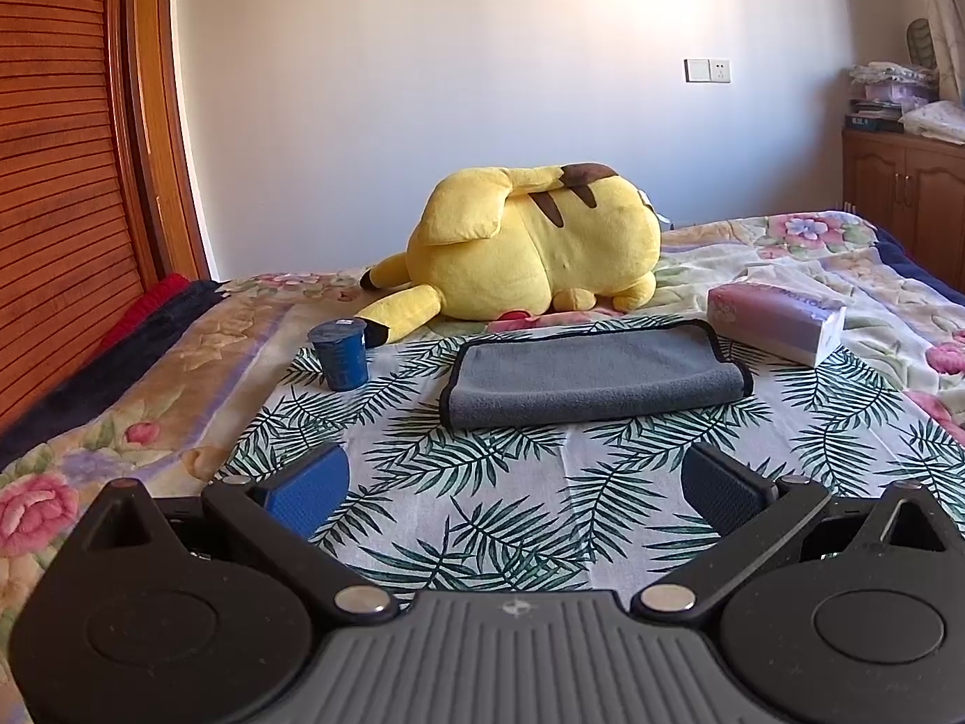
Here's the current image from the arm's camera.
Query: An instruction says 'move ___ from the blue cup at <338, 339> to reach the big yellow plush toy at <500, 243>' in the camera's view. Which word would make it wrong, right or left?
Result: left
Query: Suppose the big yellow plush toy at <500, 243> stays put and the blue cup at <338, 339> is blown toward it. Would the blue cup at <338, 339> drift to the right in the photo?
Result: yes
